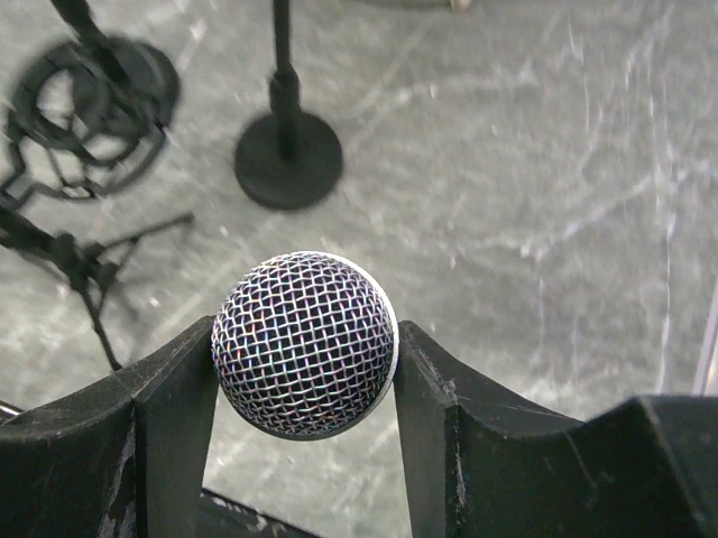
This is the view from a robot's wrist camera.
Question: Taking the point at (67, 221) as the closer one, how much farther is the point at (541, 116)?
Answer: 76 millimetres.

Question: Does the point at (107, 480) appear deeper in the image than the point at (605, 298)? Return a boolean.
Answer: False

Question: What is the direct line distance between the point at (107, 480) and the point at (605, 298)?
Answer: 515 millimetres.

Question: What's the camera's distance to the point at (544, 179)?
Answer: 519 millimetres.

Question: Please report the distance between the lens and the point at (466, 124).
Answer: 523 millimetres.

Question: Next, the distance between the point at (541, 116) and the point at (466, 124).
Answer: 84 millimetres.

